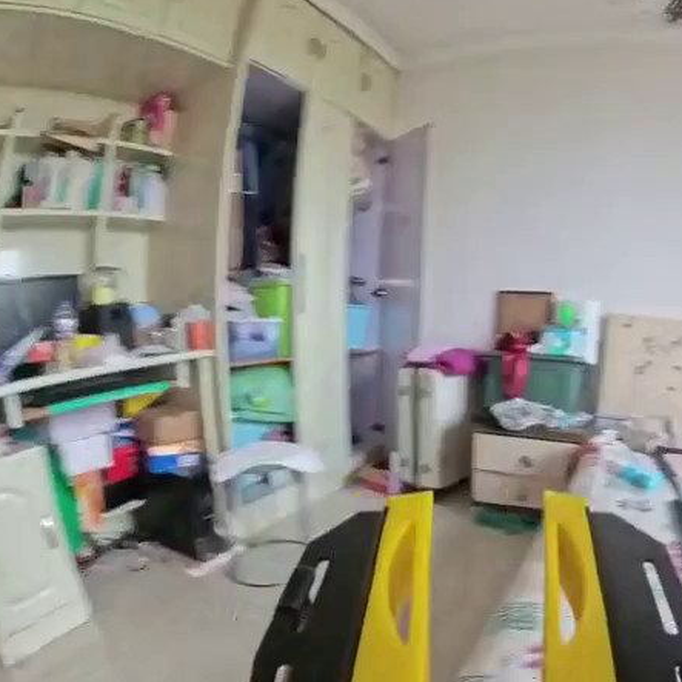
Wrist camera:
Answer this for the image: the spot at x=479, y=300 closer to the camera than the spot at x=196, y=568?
no
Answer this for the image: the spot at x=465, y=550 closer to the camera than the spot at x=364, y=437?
yes
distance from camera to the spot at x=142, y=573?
7.3 feet
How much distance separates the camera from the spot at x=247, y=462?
7.1 feet
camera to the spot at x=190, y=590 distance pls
6.6 feet
